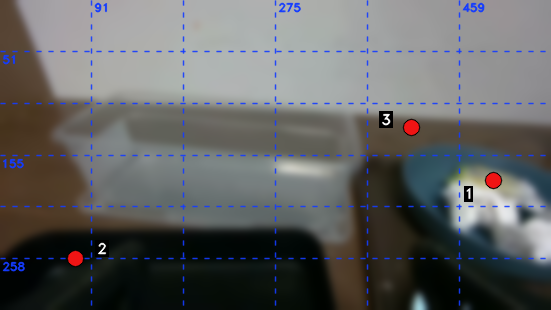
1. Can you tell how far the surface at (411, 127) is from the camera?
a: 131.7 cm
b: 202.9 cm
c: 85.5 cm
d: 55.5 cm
d
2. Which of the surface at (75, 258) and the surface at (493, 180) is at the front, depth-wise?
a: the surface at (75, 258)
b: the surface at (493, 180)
a
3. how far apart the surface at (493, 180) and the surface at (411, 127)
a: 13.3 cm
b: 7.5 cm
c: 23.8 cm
c
